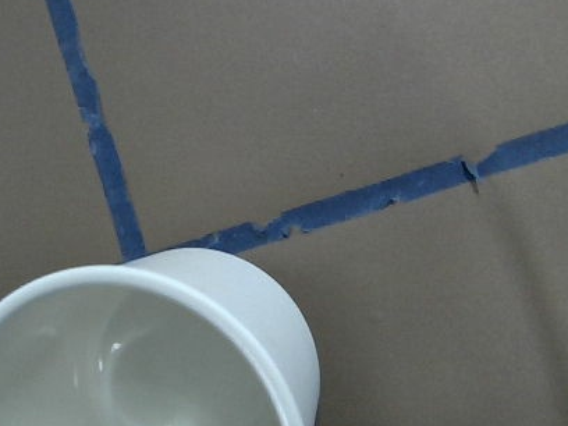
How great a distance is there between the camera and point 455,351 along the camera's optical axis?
23.2 cm

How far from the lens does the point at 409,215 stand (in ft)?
0.77

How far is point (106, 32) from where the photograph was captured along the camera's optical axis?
0.24 metres

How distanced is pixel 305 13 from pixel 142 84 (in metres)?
0.07

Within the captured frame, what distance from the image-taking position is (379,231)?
9.21 inches

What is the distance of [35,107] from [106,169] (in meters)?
0.04

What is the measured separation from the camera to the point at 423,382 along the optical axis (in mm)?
232

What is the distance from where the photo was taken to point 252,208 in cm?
23.8

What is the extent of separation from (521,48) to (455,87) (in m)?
0.03

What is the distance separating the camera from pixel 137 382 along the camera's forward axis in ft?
0.75

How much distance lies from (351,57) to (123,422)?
0.15 metres

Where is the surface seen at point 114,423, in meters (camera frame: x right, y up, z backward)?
(-0.059, -0.074, -0.224)

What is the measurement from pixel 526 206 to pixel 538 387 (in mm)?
61

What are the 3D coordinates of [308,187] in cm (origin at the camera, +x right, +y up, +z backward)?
(0.9, 0.9, -23.6)

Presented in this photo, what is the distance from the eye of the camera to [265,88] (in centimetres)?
23.8

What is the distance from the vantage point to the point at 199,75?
240 millimetres

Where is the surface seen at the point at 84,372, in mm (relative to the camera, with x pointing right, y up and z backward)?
(-68, -55, -218)
